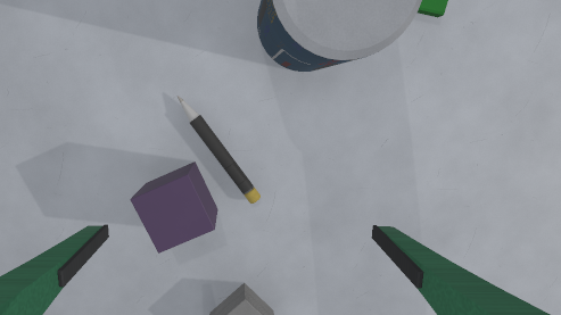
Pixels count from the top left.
how much do i slide the jaws over and up or down so they're lined up on pixel (381, 8)
Use centimeters. Round it.

right: 7, up: 9

How far is the block at (175, 207) from me, looking through this camera, in centimeters? Round it. Just the number.

25

Please report the distance between the lens and the marker at (221, 154). Use centimeters. Round it. Just the number.

27

